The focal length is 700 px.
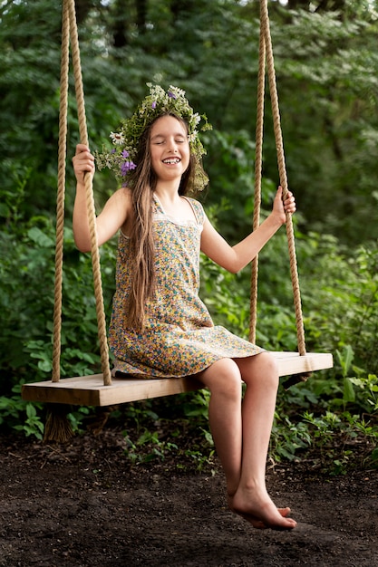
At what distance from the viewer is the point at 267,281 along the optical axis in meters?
6.70

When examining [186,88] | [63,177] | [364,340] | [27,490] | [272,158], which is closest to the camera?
[63,177]

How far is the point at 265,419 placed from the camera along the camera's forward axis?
96.8 inches

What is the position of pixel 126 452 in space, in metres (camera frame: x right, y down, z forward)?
(-0.33, 0.89, 3.71)

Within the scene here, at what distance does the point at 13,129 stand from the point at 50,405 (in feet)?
13.0

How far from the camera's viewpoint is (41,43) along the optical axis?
5.68m

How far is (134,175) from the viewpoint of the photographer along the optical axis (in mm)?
2900

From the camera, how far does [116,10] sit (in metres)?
6.94

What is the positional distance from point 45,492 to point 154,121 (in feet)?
5.62

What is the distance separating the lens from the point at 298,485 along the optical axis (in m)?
3.27

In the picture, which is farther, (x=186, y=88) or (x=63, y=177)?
(x=186, y=88)

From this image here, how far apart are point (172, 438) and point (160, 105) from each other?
6.09 ft

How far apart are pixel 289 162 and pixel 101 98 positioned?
458cm

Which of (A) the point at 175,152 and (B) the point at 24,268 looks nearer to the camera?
(A) the point at 175,152

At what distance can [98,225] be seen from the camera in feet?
8.60

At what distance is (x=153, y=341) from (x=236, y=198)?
6359mm

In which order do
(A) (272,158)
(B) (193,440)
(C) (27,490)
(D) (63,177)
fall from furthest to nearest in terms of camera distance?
1. (A) (272,158)
2. (B) (193,440)
3. (C) (27,490)
4. (D) (63,177)

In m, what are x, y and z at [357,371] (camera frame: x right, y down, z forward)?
(1.00, 0.52, 4.14)

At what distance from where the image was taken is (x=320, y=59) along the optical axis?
6258 mm

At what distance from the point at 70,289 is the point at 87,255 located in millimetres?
226

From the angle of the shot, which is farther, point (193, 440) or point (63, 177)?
point (193, 440)

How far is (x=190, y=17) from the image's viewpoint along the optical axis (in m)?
7.07

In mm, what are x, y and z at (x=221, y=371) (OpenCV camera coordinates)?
(112, 303, 2404)
